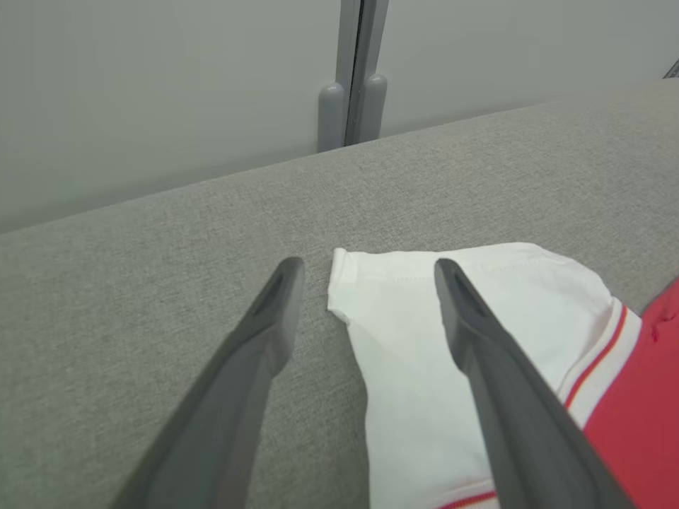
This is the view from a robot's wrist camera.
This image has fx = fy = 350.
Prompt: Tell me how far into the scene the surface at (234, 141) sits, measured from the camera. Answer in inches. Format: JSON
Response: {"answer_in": 20.0}

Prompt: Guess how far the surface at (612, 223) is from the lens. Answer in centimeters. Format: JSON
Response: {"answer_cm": 22.2}

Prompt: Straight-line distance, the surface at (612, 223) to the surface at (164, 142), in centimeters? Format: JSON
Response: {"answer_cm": 50.4}

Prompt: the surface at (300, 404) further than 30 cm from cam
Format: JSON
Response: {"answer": false}

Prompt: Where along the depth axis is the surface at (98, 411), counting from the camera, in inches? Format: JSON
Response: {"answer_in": 6.1}

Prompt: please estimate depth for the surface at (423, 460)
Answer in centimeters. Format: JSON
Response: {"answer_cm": 14.3}

